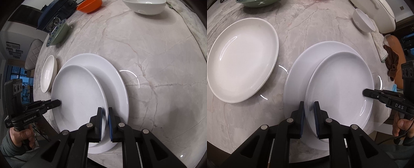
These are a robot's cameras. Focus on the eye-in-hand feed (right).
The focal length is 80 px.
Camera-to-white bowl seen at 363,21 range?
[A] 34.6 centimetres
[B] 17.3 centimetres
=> B
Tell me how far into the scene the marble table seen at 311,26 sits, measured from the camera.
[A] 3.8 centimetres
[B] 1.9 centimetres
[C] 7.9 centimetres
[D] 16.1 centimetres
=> D
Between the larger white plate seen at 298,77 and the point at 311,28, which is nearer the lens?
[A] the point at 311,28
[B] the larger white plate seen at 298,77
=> B
